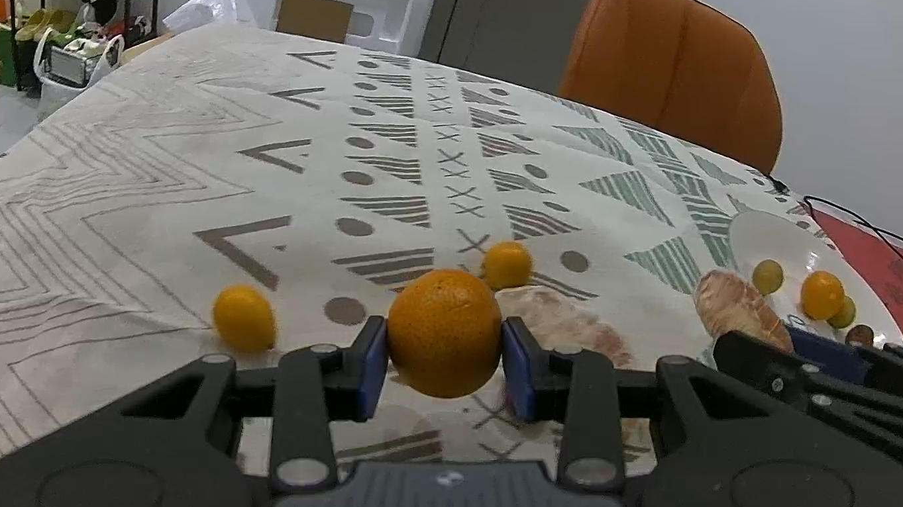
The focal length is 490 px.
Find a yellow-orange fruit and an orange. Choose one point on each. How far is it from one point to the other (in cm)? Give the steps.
Yellow-orange fruit: at (244, 317), depth ≈ 17.1 cm
Orange: at (444, 332), depth ≈ 13.1 cm
Gap across the image ≈ 7.6 cm
Depth gap = 17.1 - 13.1 = 4.0 cm
Total distance = √(gap across the image² + depth gap²) = √(7.6² + 4.0²) = 8.6 cm
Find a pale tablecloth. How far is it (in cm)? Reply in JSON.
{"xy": [155, 180], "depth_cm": 22.9}
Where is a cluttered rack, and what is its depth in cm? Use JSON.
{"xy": [89, 14], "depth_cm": 128.5}
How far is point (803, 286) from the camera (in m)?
0.305
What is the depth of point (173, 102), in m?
0.299
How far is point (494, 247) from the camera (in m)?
0.241
